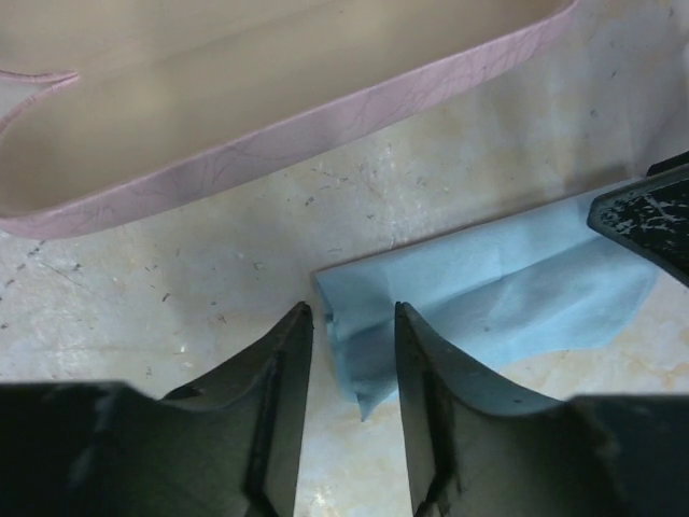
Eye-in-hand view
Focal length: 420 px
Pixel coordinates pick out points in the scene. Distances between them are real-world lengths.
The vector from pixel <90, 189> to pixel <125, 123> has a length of 0.9 inches.
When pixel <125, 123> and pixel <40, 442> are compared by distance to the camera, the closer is pixel <40, 442>.
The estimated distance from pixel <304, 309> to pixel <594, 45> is 5.9 inches.
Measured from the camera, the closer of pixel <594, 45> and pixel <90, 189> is pixel <90, 189>.
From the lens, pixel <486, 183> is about 6.3 inches away.
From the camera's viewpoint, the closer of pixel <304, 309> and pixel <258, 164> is pixel <258, 164>.
